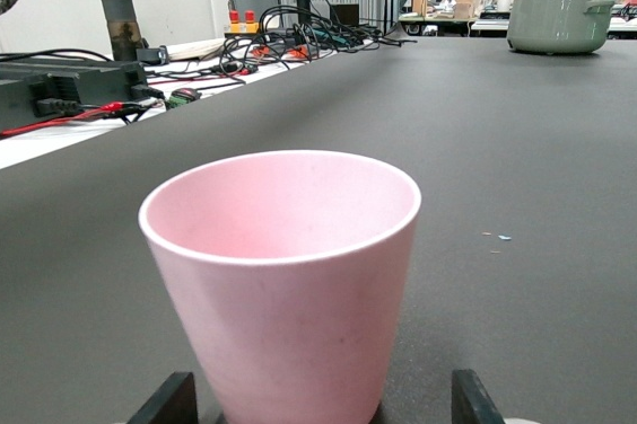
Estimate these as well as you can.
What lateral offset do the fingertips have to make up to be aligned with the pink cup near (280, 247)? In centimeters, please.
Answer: 1.7 centimeters left
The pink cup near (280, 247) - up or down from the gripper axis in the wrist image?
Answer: Up
